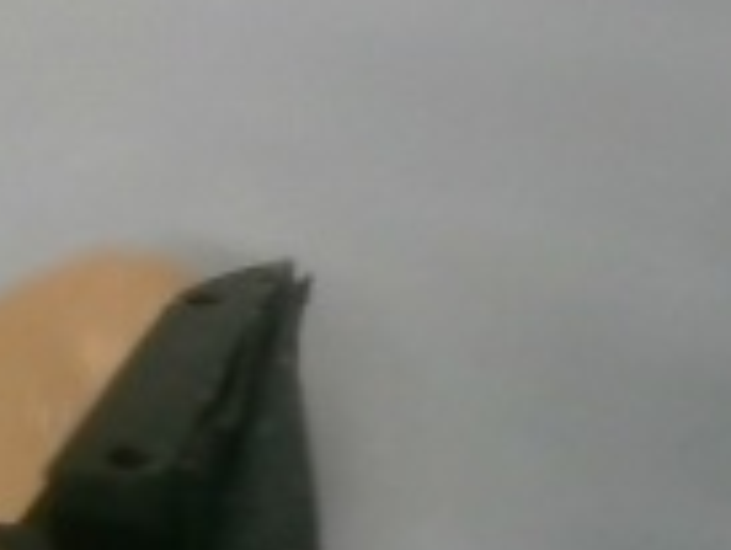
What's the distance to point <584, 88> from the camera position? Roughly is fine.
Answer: Approx. 18 centimetres.
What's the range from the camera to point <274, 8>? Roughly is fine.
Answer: Approx. 20 centimetres.
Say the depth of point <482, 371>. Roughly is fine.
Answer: Approx. 17 centimetres.
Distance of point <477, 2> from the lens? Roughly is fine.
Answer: Approx. 19 centimetres.
